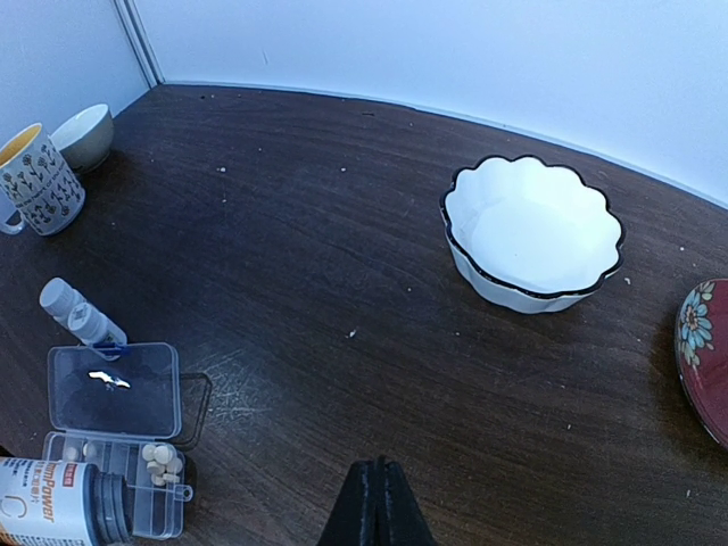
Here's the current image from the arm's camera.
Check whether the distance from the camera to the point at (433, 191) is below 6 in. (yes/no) No
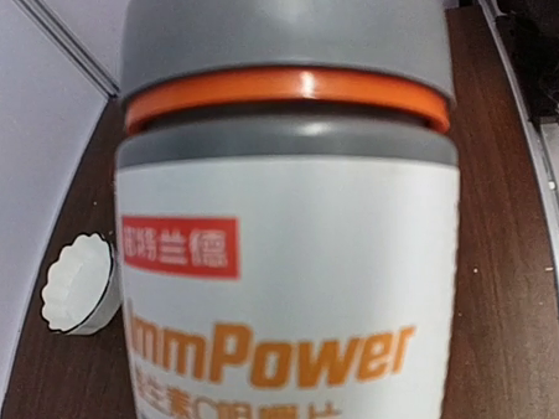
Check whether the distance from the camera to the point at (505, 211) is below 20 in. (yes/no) Yes
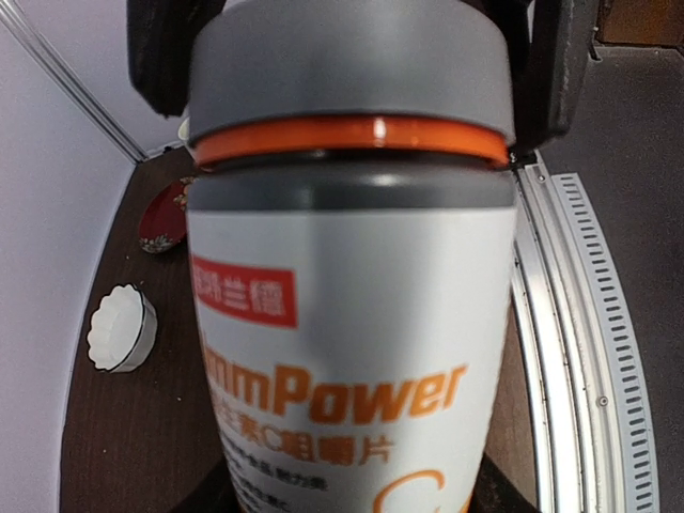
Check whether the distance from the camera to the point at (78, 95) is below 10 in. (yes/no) No
